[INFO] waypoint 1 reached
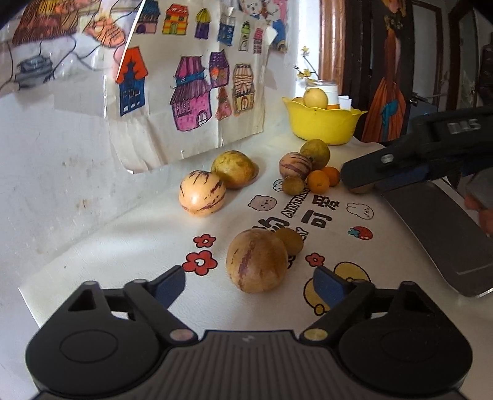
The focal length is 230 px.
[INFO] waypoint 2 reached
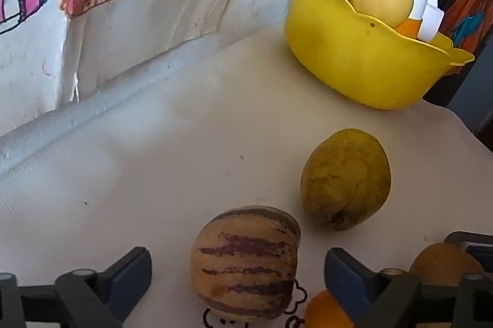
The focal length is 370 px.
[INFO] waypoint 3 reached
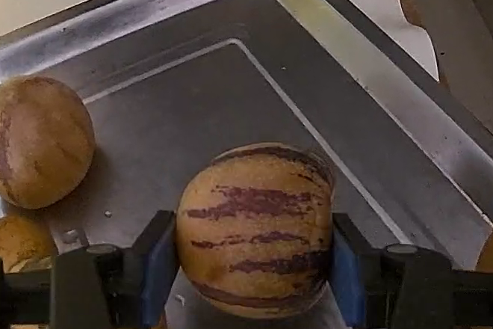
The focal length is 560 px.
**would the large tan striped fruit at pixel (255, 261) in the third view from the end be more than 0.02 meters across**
yes

